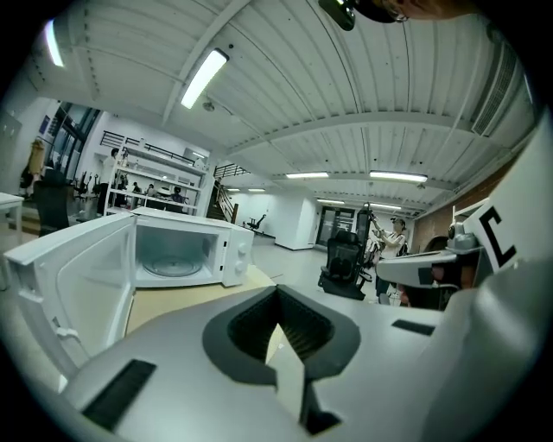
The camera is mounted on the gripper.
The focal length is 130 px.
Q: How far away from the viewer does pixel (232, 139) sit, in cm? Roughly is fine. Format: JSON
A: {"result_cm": 300}
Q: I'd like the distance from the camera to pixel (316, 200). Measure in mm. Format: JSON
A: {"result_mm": 5593}
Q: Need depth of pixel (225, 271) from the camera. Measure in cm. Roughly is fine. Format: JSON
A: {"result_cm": 48}
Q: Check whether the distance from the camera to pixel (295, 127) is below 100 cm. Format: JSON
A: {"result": false}
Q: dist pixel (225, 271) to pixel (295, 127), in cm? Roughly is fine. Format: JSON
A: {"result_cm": 268}
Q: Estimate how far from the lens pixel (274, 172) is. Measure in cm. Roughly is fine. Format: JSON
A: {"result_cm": 473}
